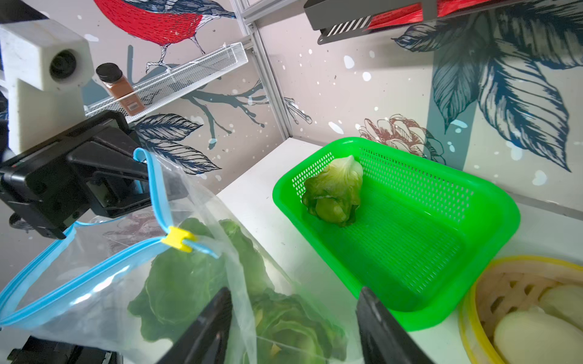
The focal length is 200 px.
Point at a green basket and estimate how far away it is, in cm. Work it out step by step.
Pixel: (438, 220)
Edges: (314, 153), (475, 279)
Size in the image = sqrt((475 - 314)**2 + (279 - 153)**2) = 204 px
Physical size ~ 37.3 cm
Depth = focal length * physical size / size in the image = 200 * 37.3 / 204 = 36.6 cm
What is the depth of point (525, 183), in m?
0.397
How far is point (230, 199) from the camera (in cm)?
68.7
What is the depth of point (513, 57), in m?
0.331
